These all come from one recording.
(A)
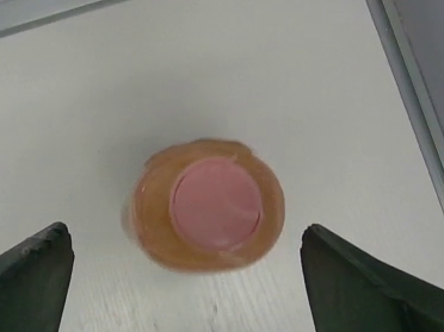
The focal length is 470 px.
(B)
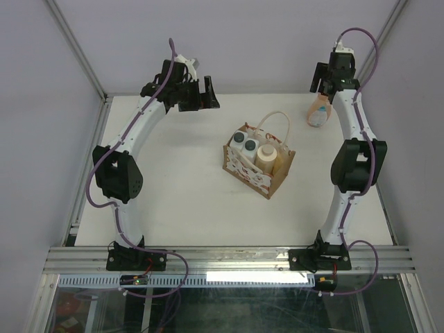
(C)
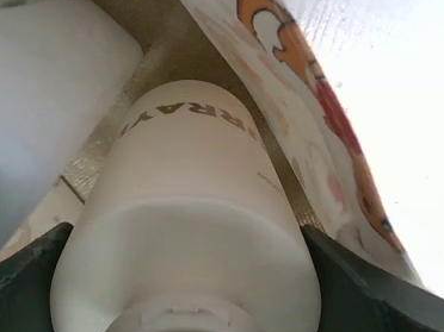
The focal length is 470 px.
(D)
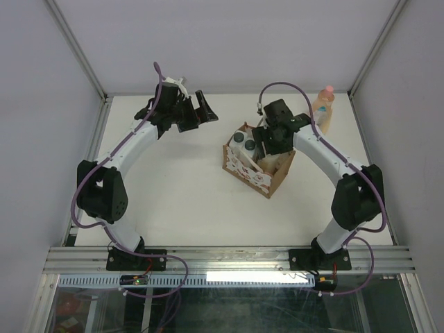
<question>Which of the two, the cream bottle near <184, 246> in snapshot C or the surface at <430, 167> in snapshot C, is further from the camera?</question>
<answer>the surface at <430, 167> in snapshot C</answer>
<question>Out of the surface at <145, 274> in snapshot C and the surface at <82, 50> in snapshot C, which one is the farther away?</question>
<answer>the surface at <82, 50> in snapshot C</answer>
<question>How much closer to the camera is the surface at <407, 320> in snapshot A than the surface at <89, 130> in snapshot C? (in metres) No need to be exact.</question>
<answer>0.05 metres</answer>
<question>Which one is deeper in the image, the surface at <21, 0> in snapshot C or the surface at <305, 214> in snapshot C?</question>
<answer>the surface at <305, 214> in snapshot C</answer>
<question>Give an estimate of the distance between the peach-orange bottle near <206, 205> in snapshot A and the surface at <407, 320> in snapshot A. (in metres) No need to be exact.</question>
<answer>roughly 0.08 metres</answer>
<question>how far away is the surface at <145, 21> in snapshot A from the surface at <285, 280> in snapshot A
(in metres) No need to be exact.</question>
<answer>roughly 0.22 metres</answer>
